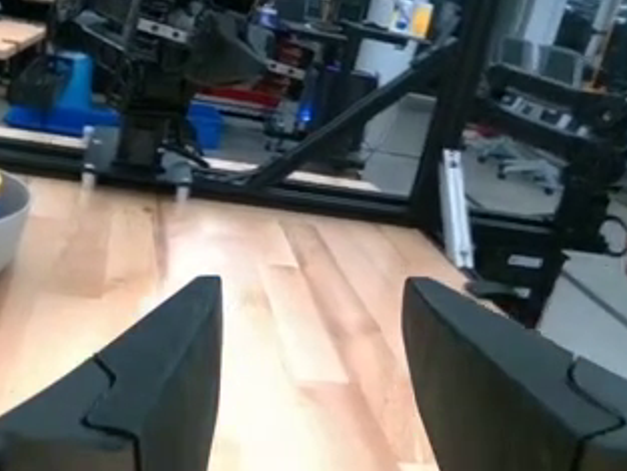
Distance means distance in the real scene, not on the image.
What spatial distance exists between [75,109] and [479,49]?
6.334 ft

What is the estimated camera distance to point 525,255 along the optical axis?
890mm

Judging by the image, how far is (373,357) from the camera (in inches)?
20.41

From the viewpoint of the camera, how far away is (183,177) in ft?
2.507

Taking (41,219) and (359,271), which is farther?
(359,271)

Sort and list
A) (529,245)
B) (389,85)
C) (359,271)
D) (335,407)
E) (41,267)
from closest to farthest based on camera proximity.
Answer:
(335,407) → (41,267) → (359,271) → (389,85) → (529,245)

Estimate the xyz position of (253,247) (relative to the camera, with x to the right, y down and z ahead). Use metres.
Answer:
(-0.064, 0.012, 0.673)

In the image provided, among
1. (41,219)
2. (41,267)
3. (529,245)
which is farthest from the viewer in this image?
(529,245)

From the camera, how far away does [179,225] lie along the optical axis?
2.227 feet

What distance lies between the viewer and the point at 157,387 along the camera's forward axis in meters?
0.068

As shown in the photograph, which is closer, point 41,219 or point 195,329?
point 195,329

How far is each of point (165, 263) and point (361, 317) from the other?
0.601ft

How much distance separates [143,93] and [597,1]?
512.4 cm

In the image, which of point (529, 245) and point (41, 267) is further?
point (529, 245)

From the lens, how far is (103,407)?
0.208 feet

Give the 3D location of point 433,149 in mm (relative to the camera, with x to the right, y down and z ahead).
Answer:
(148, -108, 821)

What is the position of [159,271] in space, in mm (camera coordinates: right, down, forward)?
(-137, 32, 568)

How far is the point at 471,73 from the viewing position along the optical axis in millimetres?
788

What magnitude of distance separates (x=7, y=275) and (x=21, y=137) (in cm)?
34.9

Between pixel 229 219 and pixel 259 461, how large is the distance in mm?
390

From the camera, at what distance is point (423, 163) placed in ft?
2.728

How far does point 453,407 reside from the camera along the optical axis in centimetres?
8.9

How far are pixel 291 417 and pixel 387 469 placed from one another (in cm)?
6.6
